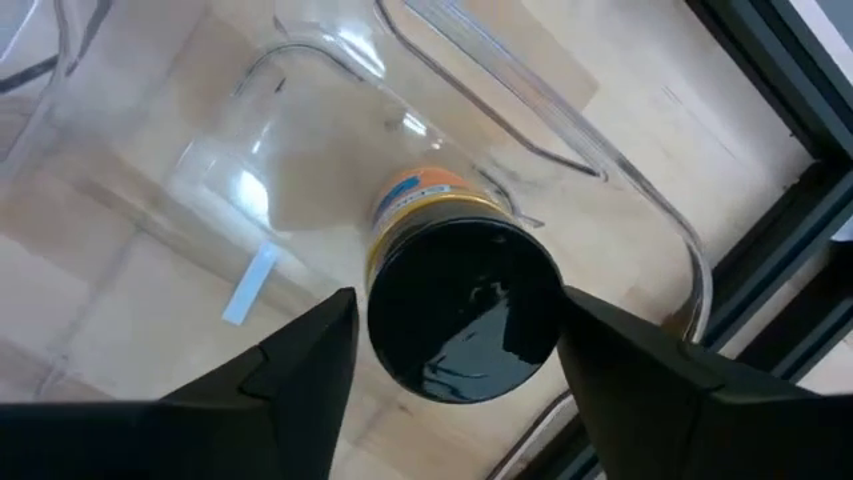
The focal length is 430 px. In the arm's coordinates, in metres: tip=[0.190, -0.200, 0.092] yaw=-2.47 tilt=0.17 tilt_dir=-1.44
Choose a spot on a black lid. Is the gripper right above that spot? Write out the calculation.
Black lid: pixel (464, 318)
Where the gripper would land: (465, 313)
Gap right in the picture ≈ -0.002 m
Gap up in the picture ≈ 0.003 m
Picture right, in the arm's axes = (cos(yaw), sin(yaw)) = (cos(-2.47), sin(-2.47)) = (-0.783, -0.622)
Picture up, in the arm's axes = (-sin(yaw), cos(yaw)) = (0.622, -0.783)
Move = gap right * picture right + gap up * picture up = -0.002 * (-0.783, -0.622) + 0.003 * (0.622, -0.783) = (0.003, -0.001) m
New position = tip + move = (0.190, -0.200) + (0.003, -0.001) = (0.193, -0.201) m
Length of the move = sqrt(0.003^2 + (-0.001)^2) = 0.003 m
Lined up (within 0.02 m)? 0.003 < 0.02, so yes
